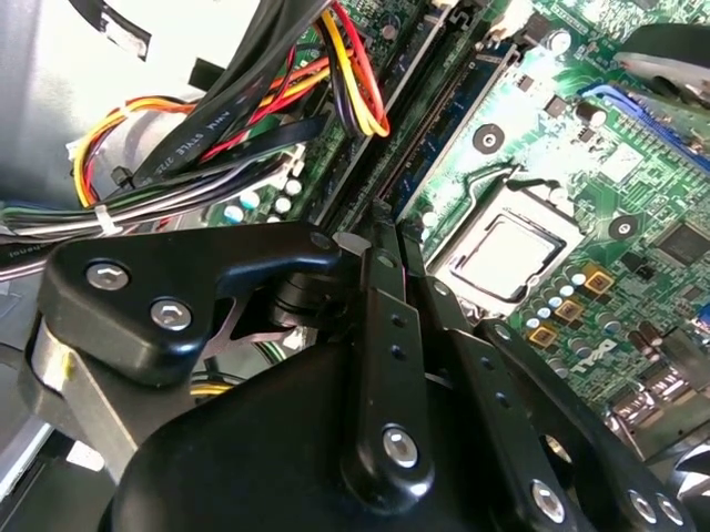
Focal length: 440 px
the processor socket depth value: 18.5 cm
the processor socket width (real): 5.4 cm
